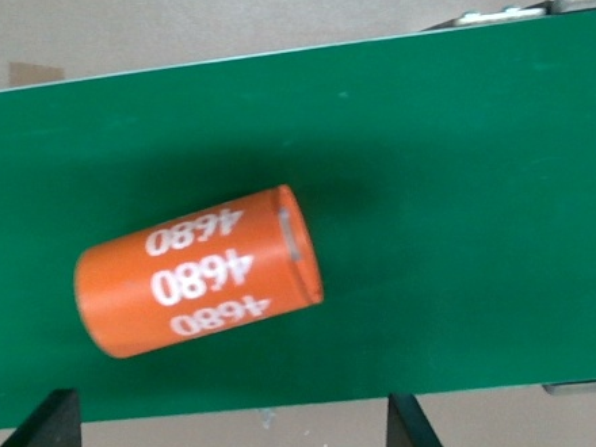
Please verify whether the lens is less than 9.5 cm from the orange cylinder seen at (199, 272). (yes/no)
No.
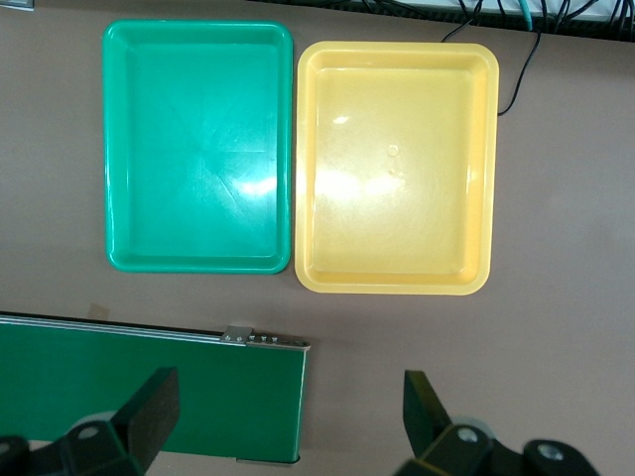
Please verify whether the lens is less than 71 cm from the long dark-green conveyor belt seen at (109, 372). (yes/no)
Yes.
